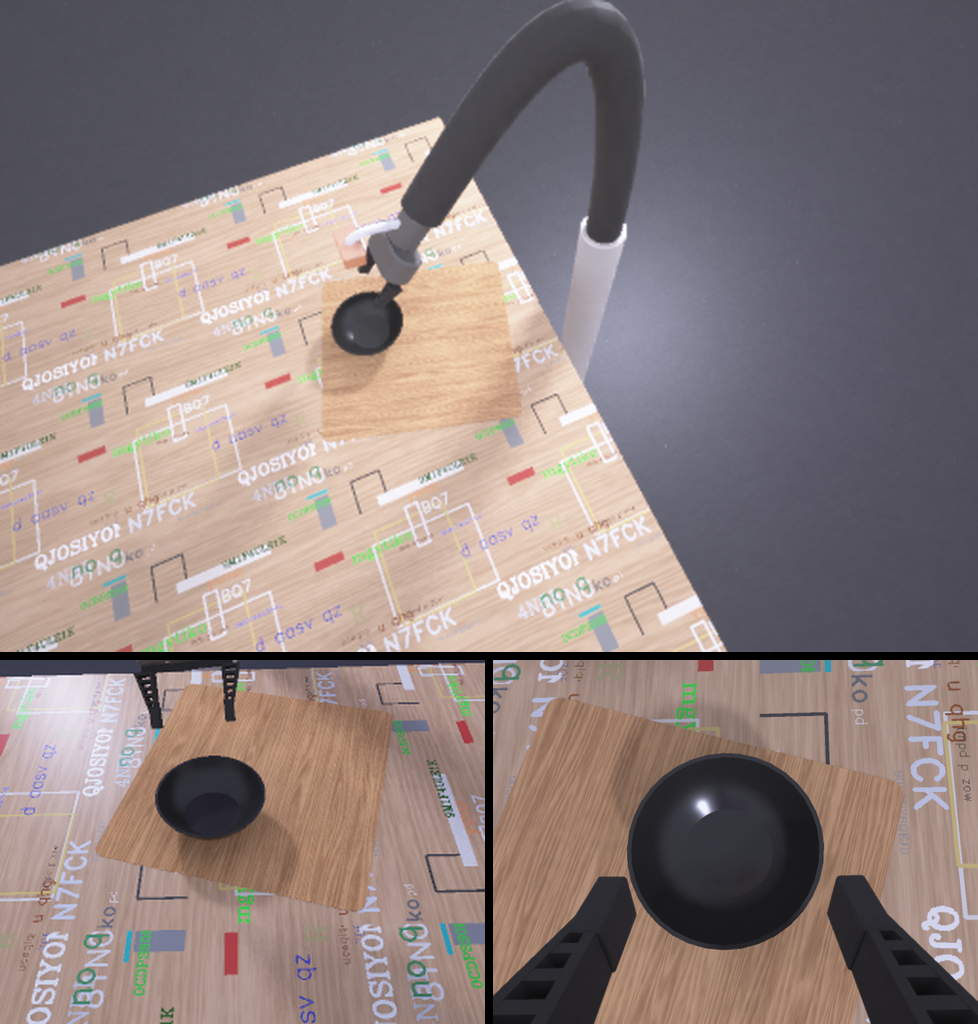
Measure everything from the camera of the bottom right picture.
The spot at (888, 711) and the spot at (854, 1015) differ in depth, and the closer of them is the spot at (854, 1015).
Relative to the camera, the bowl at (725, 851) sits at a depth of 21.7 centimeters.
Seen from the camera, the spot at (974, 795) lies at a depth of 21.6 centimeters.
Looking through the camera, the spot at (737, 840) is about 21.8 centimeters away.
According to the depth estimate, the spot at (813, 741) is 23.0 centimeters from the camera.
